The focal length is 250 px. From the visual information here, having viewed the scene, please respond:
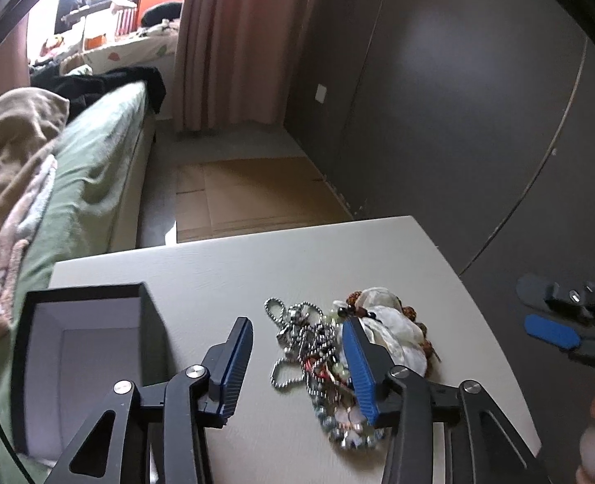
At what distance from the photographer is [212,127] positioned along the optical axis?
4.243ft

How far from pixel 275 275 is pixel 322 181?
39.37 inches

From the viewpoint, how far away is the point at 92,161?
1.079 feet

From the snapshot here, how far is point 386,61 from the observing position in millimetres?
666

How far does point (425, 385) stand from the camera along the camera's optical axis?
0.062 meters

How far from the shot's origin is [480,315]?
0.719ft

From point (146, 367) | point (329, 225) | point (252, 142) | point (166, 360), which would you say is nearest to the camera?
point (146, 367)

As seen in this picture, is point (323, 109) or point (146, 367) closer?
point (146, 367)

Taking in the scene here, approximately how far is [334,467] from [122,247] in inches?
22.37

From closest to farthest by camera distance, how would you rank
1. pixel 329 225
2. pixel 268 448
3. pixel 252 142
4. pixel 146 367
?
1. pixel 146 367
2. pixel 268 448
3. pixel 329 225
4. pixel 252 142

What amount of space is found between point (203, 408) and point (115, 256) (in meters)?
0.200

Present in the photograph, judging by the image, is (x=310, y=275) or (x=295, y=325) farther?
(x=310, y=275)

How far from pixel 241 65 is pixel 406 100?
0.930 m

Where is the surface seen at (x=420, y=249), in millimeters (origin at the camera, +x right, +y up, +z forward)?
(145, -7, 274)

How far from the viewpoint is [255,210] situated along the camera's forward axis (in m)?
0.939

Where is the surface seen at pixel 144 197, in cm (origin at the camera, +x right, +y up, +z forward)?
(-62.5, 19.1, 89.0)

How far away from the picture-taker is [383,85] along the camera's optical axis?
71.6 centimetres

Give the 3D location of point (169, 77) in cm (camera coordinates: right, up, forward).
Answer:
(-68.6, 90.9, 103.3)

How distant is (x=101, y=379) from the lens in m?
0.118

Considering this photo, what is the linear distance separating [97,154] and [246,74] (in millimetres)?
1117

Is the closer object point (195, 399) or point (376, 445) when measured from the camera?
point (195, 399)

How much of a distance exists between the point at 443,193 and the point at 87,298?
73.4cm

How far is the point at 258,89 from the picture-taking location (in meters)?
1.244
